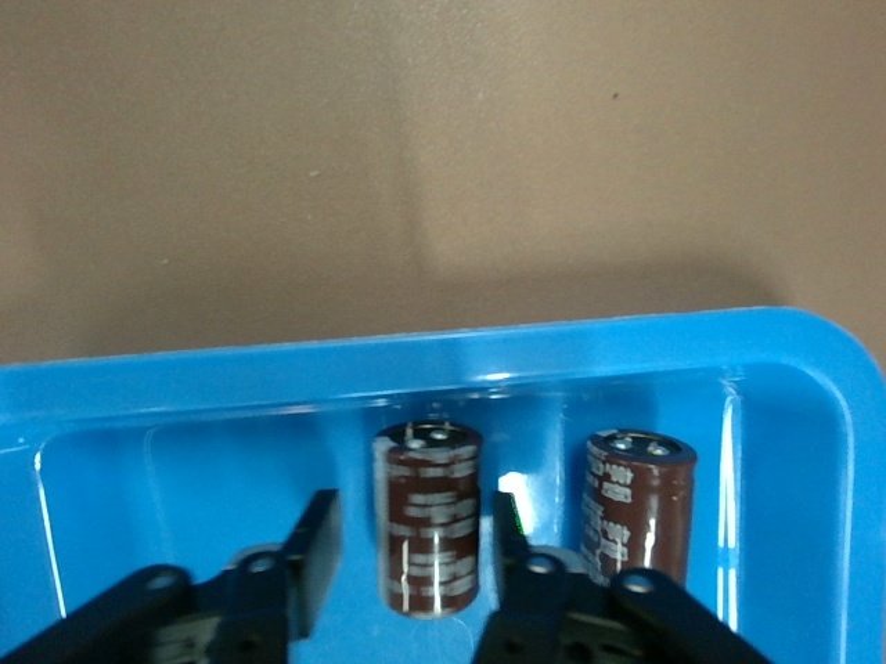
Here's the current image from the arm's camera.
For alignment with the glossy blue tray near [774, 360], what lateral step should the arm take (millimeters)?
93mm right, more or less.
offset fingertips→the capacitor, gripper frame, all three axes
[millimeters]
6mm right, 13mm up and 24mm back in the hand's frame.
